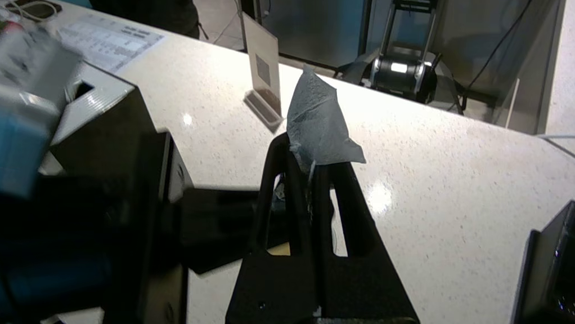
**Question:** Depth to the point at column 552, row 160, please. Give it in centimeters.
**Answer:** 54.1 centimeters

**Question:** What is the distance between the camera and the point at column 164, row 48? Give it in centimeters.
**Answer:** 80.2 centimeters

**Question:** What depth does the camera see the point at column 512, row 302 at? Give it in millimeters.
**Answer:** 415 millimeters

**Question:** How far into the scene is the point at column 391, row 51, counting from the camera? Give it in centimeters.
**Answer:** 147.4 centimeters

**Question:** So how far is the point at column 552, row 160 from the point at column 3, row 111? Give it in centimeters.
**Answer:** 64.3 centimeters

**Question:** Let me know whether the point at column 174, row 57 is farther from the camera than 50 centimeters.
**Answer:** Yes

